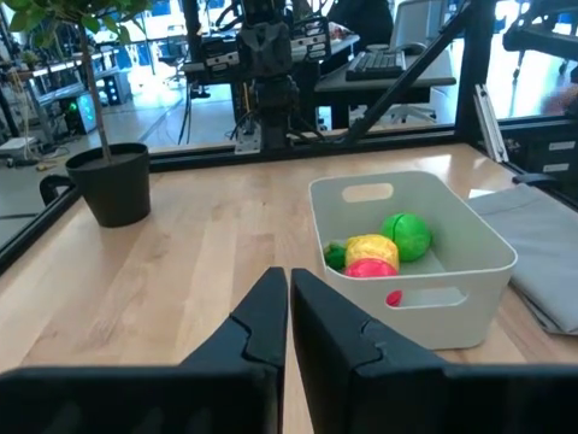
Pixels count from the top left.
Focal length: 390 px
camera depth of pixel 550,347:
31.8 centimetres
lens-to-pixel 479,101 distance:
71.7 centimetres
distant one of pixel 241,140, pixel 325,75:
pixel 325,75
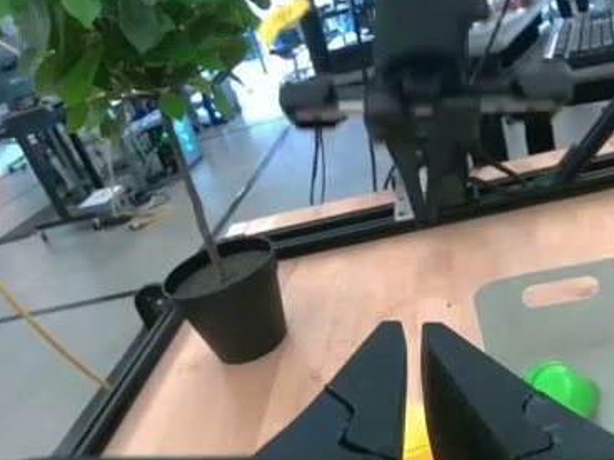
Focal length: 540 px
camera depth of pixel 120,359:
249.9 centimetres
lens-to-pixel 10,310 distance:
344.3 centimetres
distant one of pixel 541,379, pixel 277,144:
pixel 277,144
